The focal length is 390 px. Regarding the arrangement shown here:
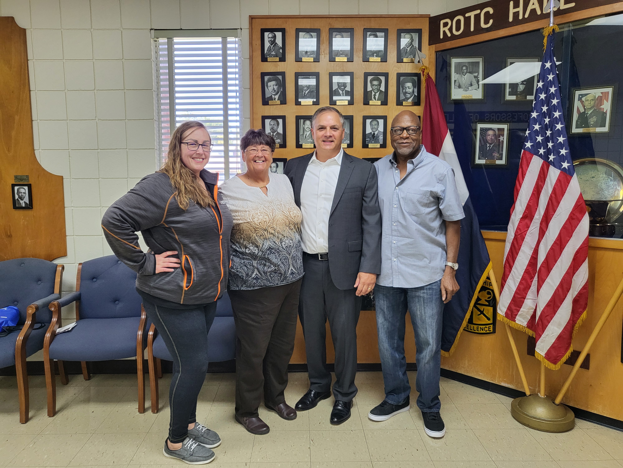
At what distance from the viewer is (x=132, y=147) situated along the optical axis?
9.26 ft

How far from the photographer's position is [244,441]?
6.81 feet

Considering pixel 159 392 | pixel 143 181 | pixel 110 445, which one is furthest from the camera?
pixel 159 392

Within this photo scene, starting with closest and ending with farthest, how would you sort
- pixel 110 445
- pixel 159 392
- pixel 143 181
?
pixel 143 181
pixel 110 445
pixel 159 392

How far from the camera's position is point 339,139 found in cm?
216

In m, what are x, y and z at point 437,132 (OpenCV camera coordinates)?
(0.84, -0.68, 2.56)

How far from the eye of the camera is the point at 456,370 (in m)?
2.77

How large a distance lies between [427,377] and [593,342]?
995mm

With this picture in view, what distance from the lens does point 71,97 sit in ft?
9.09

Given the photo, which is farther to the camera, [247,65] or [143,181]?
[247,65]

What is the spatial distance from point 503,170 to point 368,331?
1.51m

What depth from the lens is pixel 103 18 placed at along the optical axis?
273cm

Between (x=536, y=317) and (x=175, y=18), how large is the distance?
10.1 feet

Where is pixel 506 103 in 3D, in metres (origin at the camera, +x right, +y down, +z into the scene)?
(1.35, -0.90, 2.66)

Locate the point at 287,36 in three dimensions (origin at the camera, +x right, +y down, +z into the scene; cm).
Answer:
(-17, -141, 277)

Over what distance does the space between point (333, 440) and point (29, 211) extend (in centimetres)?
262

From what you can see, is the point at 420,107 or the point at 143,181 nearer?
the point at 143,181

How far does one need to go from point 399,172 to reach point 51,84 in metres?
2.53

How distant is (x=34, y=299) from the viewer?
2.67 m

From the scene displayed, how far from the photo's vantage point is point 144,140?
9.23 feet

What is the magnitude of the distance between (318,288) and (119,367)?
179 cm

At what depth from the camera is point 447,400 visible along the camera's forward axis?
2.51 m

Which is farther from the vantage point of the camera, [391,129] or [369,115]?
[369,115]
